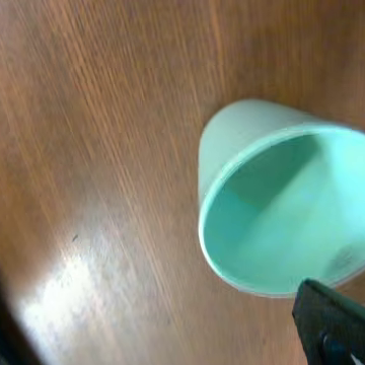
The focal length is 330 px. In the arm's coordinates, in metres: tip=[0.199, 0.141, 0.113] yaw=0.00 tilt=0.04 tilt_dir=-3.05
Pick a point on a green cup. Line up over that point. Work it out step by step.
Green cup: pixel (293, 203)
Where the gripper would land: (149, 149)
Offset right in the picture ≈ 0.079 m
Offset up in the picture ≈ -0.015 m
Picture right, in the arm's axes = (cos(yaw), sin(yaw)) = (cos(0.00), sin(0.00)) = (1.000, 0.000)
Picture up, in the arm's axes = (-sin(yaw), cos(yaw)) = (0.000, 1.000)
Move = offset right × picture right + offset up × picture up = 0.079 × (1.000, 0.000) + (-0.015) × (0.000, 1.000) = (0.079, -0.015) m
New position = tip + move = (0.199, 0.141) + (0.079, -0.015) = (0.278, 0.126) m
Length of the move = √(0.079² + (-0.015)²) = 0.080 m
Lined up to begin with (within 0.02 m)? 0.080 ≥ 0.02, so no
